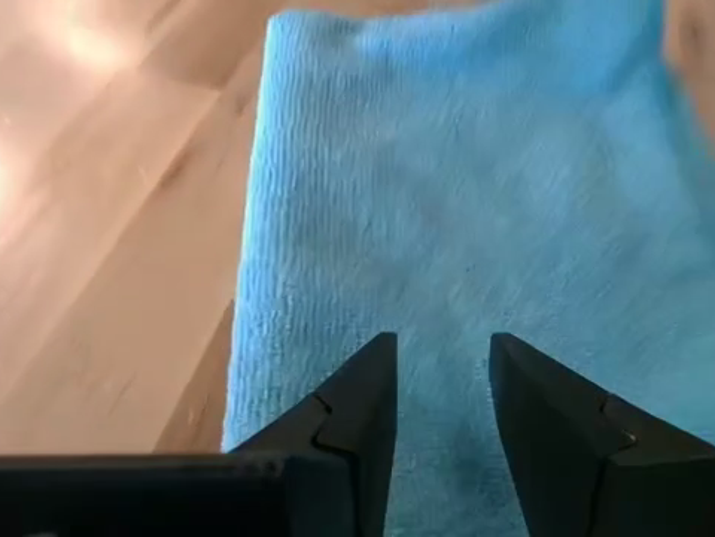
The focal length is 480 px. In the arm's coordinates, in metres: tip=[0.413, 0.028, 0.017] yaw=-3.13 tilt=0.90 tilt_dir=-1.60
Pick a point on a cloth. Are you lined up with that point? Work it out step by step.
Cloth: at (441, 391)
Going straight down, the gripper lands at: (440, 390)
Gap right in the image ≈ 0.000 m
Gap up in the image ≈ 0.000 m
Image right, in the arm's axes = (cos(yaw), sin(yaw)) = (cos(-3.13), sin(-3.13)) = (-1.000, -0.012)
Image up, in the arm's axes = (-sin(yaw), cos(yaw)) = (0.012, -1.000)
Move = gap right × image right + gap up × image up = 0.000 × (-1.000, -0.012) + 0.000 × (0.012, -1.000) = (0.000, 0.000) m
Goal = tip + move = (0.413, 0.028) + (0.000, 0.000) = (0.413, 0.028) m
Distance to move = √(0.000² + 0.000²) = 0.000 m
Lined up (within 0.02 m)? 0.000 < 0.02, so yes
